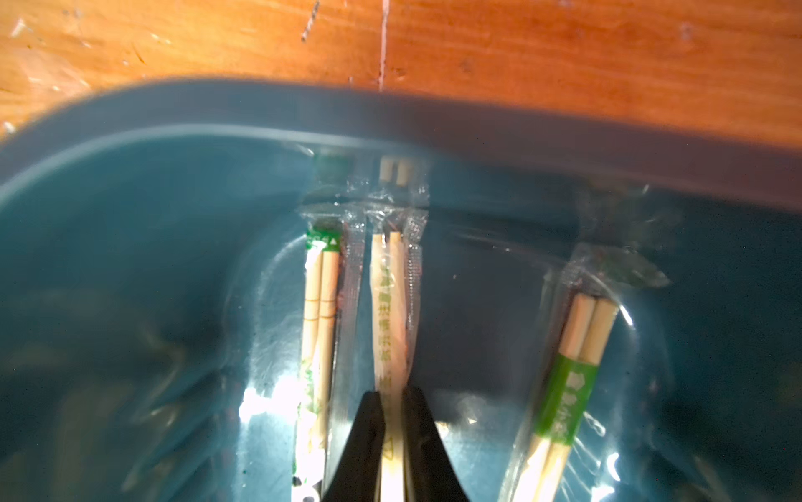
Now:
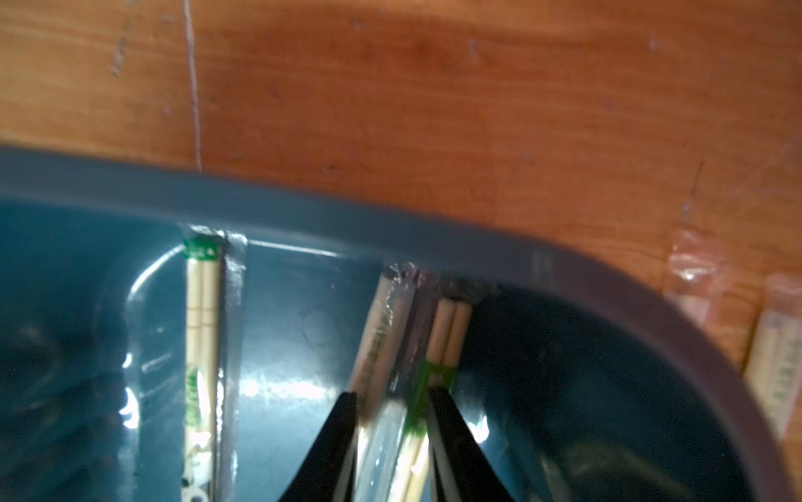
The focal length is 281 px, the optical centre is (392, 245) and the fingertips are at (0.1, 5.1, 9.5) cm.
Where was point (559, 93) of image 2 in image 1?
[777, 85]
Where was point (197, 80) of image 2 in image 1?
[386, 49]
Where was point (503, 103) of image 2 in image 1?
[712, 94]
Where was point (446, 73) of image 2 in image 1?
[653, 58]
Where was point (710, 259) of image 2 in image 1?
out of view
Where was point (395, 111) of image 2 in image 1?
[592, 96]
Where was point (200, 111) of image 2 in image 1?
[385, 82]
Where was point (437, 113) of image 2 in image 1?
[637, 101]
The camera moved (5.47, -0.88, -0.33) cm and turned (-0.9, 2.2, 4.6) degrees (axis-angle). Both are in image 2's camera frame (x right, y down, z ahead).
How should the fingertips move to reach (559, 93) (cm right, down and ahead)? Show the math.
In image 1: (777, 85)
Lens distortion: small
With the camera's turn undone = (777, 85) rotated by (0.9, -2.2, -4.6) degrees = (738, 58)
Shift in x = 738 - 559 = 179 px
Pixels from centre = 738 - 392 = 346 px
Depth = (focal length * move right - pixels from centre * move ahead) / shift = (281 * 5.47 - 346 * (-0.33)) / 179 = (1537.07 - (-114.18)) / 179 = 1651.25 / 179 = 9.2 cm
Right of the camera: about 5.5 cm
Down from the camera: about -4.6 cm
From the fingertips = (right, down, depth) - fingertips = (5.5, -4.6, 9.2) - (0.1, 5.1, 9.5) = (5.4, -9.7, -0.3) cm
If I closed now, would that point be between the fingertips? no
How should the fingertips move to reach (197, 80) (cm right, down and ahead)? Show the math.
In image 1: (386, 49)
Lens distortion: small
With the camera's turn undone = (386, 49) rotated by (0.9, -2.2, -4.6) degrees = (359, 43)
Shift in x = 359 - 197 = 162 px
Pixels from centre = 359 - 392 = -33 px
Depth = (focal length * move right - pixels from centre * move ahead) / shift = (281 * 5.47 - (-33) * (-0.33)) / 162 = (1537.07 - 10.89) / 162 = 1526.18 / 162 = 9.4 cm
Right of the camera: about -6.6 cm
Down from the camera: about -5.2 cm
From the fingertips = (right, down, depth) - fingertips = (-6.6, -5.2, 9.4) - (0.1, 5.1, 9.5) = (-6.7, -10.3, -0.1) cm
If I closed now, would that point be between the fingertips? no
